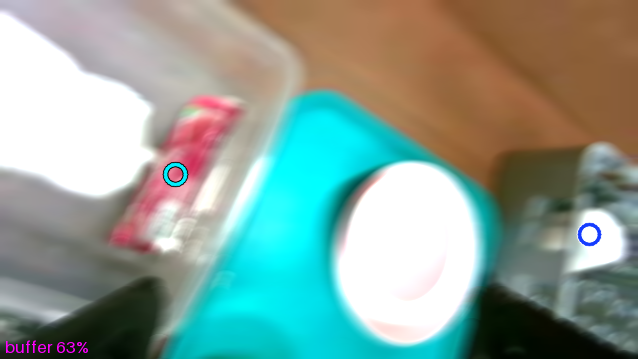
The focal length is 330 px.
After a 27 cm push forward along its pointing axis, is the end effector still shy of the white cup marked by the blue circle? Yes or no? No
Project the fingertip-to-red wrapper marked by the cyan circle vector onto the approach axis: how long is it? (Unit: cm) 15.4 cm
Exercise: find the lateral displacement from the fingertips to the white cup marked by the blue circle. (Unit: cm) Right by 27.8 cm
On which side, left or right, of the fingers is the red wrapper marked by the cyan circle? Left
